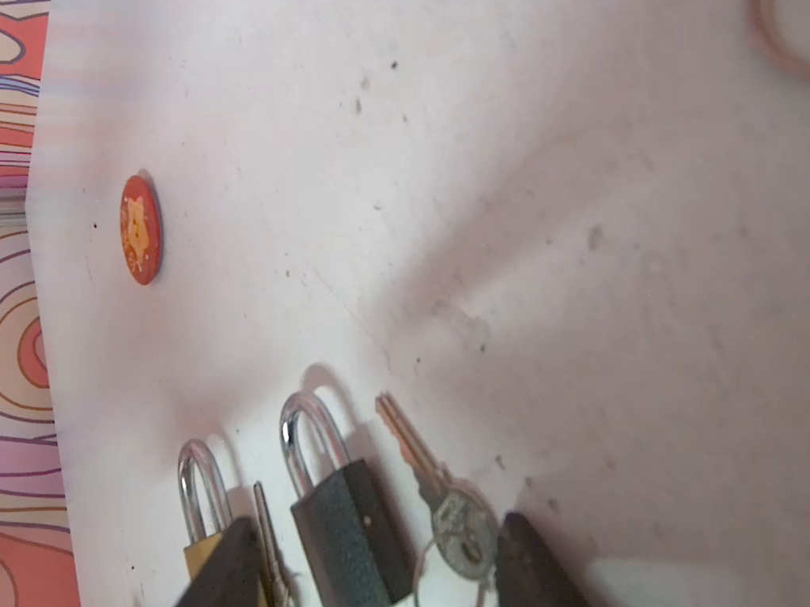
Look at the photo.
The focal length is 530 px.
Aiming the tool tip at the small black padlock without moving forward requires 0.2 centimetres left and 2.3 centimetres down.
The approach-axis offset between the TCP and the red badge is 16.8 centimetres.
To grasp the red badge, the jaws have to slide left.
The side-to-side move that centers the gripper on the small key is 1.8 centimetres right.
